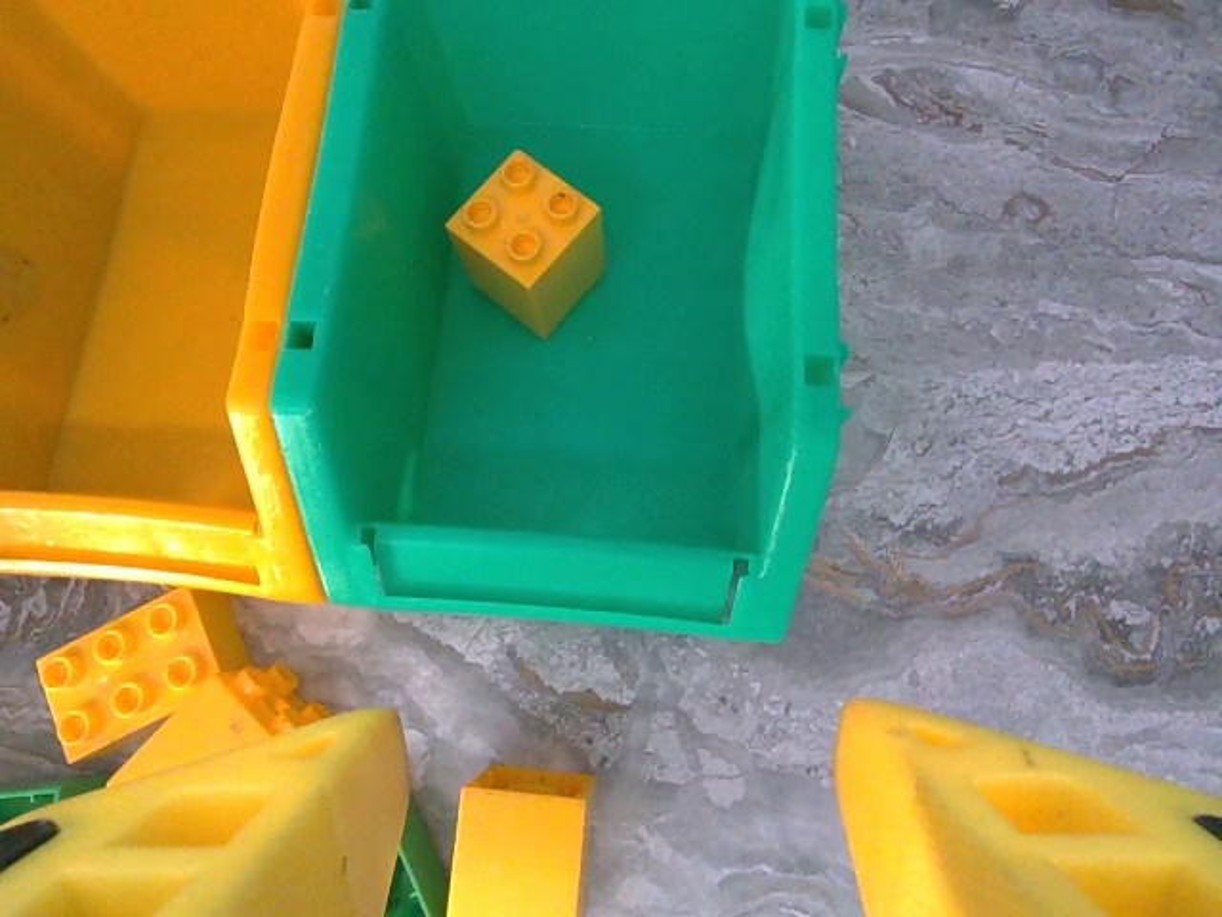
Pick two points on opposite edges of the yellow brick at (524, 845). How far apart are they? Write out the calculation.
Real size ~ 3.2 cm
Edge pixels: (455, 839), (585, 851)
Size in the image = sqrt((585 - 455)**2 + (851 - 839)**2) = 131 px
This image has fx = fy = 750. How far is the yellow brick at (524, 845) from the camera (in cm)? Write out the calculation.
Distance from the camera = focal length * real size / size in the image = 750 * 3.2 / 131 = 18.3 cm
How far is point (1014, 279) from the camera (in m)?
0.241
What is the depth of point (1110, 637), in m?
0.215
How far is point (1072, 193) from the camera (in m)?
0.246
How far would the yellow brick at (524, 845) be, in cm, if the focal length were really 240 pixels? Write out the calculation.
Distance from the camera = focal length * real size / size in the image = 240 * 3.2 / 131 = 5.9 cm
